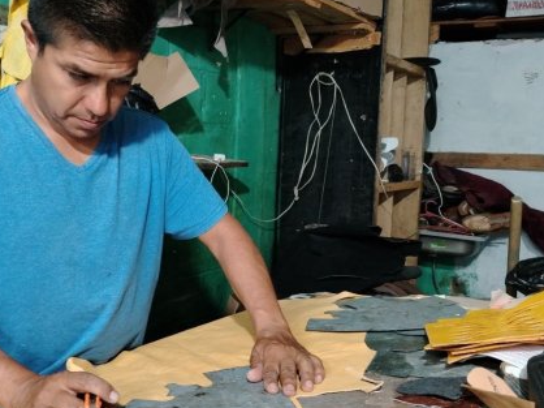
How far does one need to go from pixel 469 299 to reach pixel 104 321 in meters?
0.99

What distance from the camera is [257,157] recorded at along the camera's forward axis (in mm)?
3127

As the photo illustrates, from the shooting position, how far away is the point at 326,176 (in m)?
3.27

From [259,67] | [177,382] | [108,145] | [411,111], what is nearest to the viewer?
[177,382]

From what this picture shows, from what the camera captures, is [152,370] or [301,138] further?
[301,138]

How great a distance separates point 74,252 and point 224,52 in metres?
1.65

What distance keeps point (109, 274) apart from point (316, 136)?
87.1 inches

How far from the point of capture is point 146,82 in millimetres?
2212

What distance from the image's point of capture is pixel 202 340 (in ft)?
4.16

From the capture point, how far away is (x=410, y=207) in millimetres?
3874

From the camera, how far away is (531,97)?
167 inches

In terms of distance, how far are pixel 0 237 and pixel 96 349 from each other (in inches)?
11.3

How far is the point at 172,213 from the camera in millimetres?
1373

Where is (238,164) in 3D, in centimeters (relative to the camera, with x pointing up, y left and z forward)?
(16, 14, 252)

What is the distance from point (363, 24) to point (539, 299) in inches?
78.3

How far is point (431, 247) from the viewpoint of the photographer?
415cm

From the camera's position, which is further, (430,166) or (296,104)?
(430,166)

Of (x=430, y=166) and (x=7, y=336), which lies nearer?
(x=7, y=336)

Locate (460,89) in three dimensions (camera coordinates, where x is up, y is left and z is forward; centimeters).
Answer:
(83, -135, 448)

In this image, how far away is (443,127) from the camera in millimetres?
4575

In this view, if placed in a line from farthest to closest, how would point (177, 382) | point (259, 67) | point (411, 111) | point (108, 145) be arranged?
point (411, 111), point (259, 67), point (108, 145), point (177, 382)

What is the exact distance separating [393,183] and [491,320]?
2197mm

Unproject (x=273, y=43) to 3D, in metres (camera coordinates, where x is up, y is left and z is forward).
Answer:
(0.84, -0.01, 3.21)
